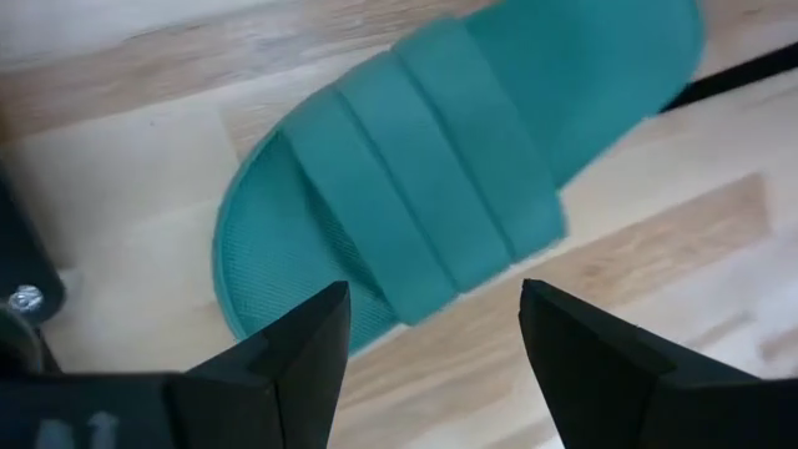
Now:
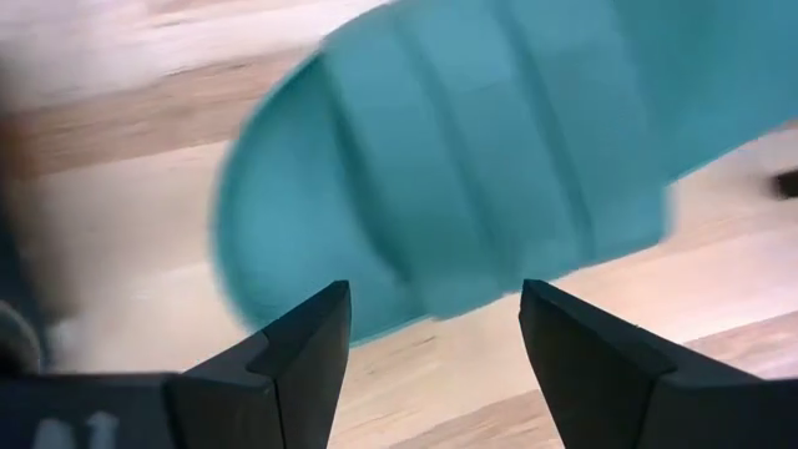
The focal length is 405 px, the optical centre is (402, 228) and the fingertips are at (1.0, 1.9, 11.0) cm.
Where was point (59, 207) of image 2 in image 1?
[41, 166]
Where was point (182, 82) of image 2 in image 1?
[146, 44]
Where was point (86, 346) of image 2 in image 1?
[86, 293]
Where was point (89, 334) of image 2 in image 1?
[87, 282]
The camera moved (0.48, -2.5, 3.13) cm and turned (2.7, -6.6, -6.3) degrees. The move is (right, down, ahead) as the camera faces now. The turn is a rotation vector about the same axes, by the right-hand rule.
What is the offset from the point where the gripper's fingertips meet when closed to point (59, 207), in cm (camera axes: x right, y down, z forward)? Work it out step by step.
In image 1: (41, 166)
Lens distortion: small
With the camera's turn undone = (41, 166) rotated by (-2.7, 6.6, 6.3) degrees = (126, 157)
Disparity in x = 126 - 59 = 67 px
Pixels from centre = 126 - 402 = -276 px
Depth = (focal length · move right - pixels from centre · move ahead) / disparity = (405 · 0.48 - (-276) · 3.13) / 67 = (194.4 - (-863.88)) / 67 = 1058.28 / 67 = 15.8 cm
Right of the camera ≈ -13.6 cm
Down from the camera ≈ -0.8 cm
Offset = (right, down, depth) - fingertips = (-13.6, -0.8, 15.8) - (1.0, 1.9, 11.0) = (-14.6, -2.7, 4.8) cm
Between the fingers? no
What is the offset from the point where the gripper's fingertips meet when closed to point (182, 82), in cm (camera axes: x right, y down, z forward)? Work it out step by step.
In image 1: (146, 44)
Lens distortion: small
With the camera's turn undone = (146, 44) rotated by (-2.7, 6.6, 6.3) degrees = (230, 54)
Disparity in x = 230 - 182 = 48 px
Pixels from centre = 230 - 402 = -172 px
Depth = (focal length · move right - pixels from centre · move ahead) / disparity = (405 · 0.48 - (-172) · 3.13) / 48 = (194.4 - (-538.36)) / 48 = 732.76 / 48 = 15.3 cm
Right of the camera = (x - centre x) · depth / focal length = (182 - 402) · 15.3 / 405 = -8.3 cm
Down from the camera = (y - centre y) · depth / focal length = (82 - 228) · 15.3 / 405 = -5.5 cm
Offset = (right, down, depth) - fingertips = (-8.3, -5.5, 15.3) - (1.0, 1.9, 11.0) = (-9.3, -7.4, 4.3) cm
Between the fingers? no
